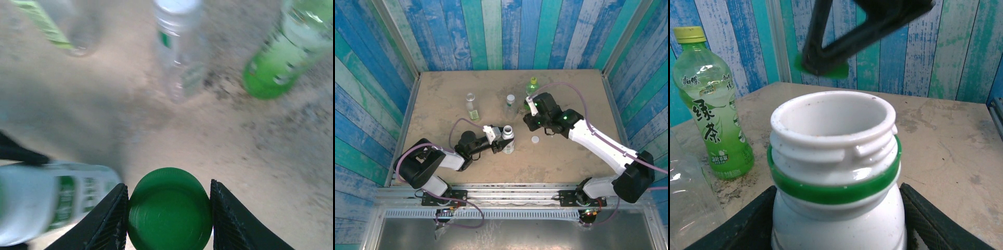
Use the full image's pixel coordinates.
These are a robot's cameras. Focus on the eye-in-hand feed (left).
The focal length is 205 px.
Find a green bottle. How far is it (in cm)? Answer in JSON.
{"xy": [278, 57], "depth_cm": 21.0}
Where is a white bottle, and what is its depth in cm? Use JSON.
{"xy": [47, 200], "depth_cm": 13.3}
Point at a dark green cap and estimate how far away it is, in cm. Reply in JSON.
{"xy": [169, 213], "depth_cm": 8.7}
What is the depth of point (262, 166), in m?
0.274
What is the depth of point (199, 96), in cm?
30.7
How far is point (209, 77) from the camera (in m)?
0.314
